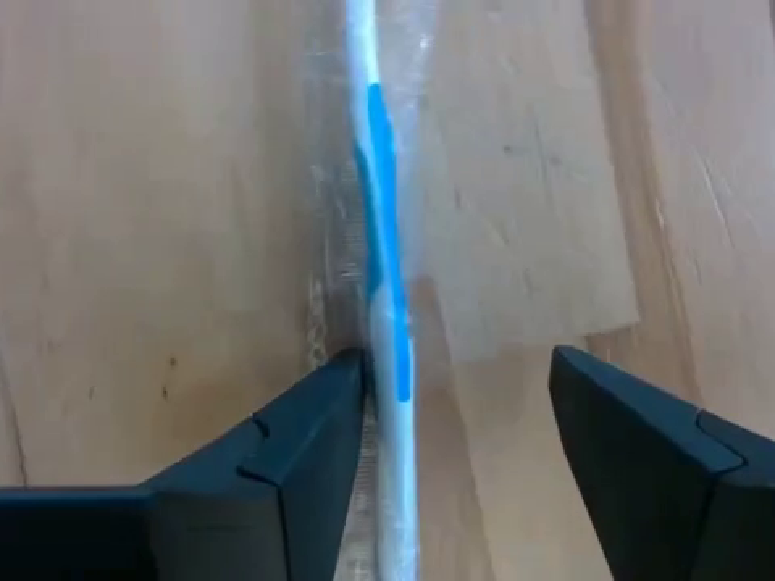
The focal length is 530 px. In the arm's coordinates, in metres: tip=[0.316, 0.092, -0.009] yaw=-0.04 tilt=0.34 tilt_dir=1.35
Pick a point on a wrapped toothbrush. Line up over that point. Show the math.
Wrapped toothbrush: pixel (383, 307)
Going straight down, the gripper lands at: (466, 372)
Gap right in the image ~ -0.018 m
Gap up in the image ~ 0.014 m
Image right, in the arm's axes = (cos(yaw), sin(yaw)) = (cos(-0.04), sin(-0.04)) = (0.999, -0.040)
Image up, in the arm's axes = (-sin(yaw), cos(yaw)) = (0.040, 0.999)
Move = gap right * image right + gap up * image up = -0.018 * (0.999, -0.040) + 0.014 * (0.040, 0.999) = (-0.017, 0.015) m
Target = tip + move = (0.316, 0.092) + (-0.017, 0.015) = (0.299, 0.107) m
Length of the move = sqrt((-0.017)**2 + 0.015**2) = 0.023 m
Lined up before the move (within 0.02 m)? 0.023 >= 0.02, so no
